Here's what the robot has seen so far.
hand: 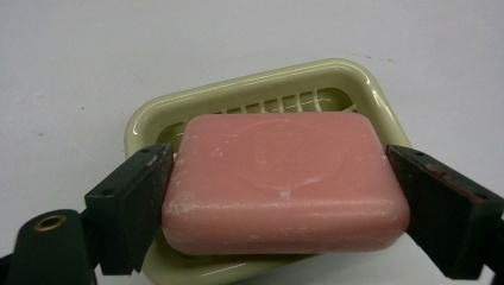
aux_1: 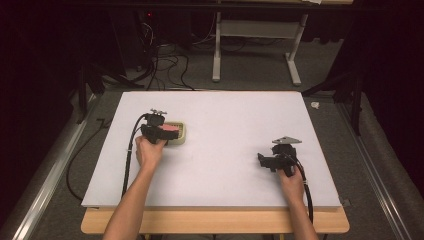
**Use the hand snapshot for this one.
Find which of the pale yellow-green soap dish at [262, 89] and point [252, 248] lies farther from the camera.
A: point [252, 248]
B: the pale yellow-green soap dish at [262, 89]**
B

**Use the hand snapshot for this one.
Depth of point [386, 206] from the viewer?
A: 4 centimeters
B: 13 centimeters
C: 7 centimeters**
C

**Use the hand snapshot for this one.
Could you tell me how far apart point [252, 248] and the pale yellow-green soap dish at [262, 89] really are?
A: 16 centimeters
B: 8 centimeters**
B

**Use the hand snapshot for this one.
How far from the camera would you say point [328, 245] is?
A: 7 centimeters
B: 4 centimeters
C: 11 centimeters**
A

